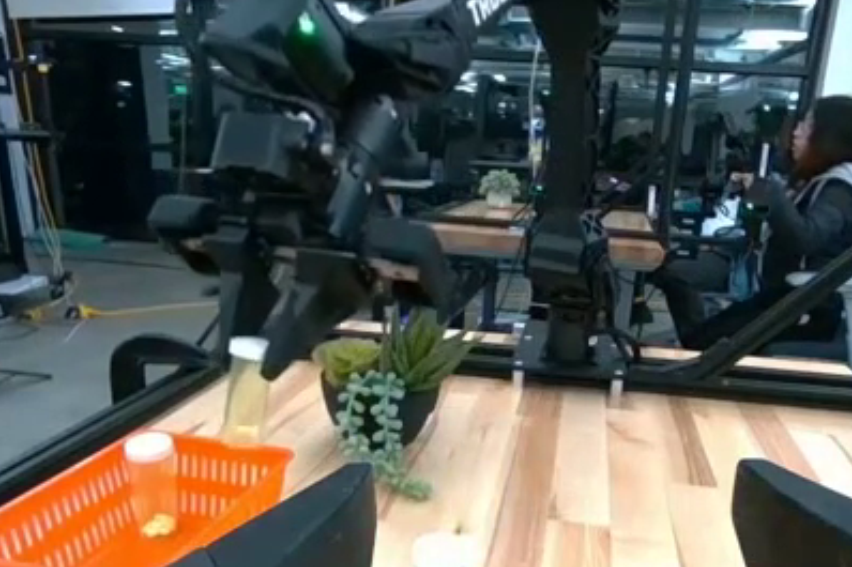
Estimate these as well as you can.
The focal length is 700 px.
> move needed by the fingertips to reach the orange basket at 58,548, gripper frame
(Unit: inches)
10.1 to the left, 6.6 down, 9.0 forward
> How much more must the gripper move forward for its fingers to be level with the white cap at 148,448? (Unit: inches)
11.2
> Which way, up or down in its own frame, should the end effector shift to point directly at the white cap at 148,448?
down
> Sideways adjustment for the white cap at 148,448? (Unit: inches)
8.9 to the left
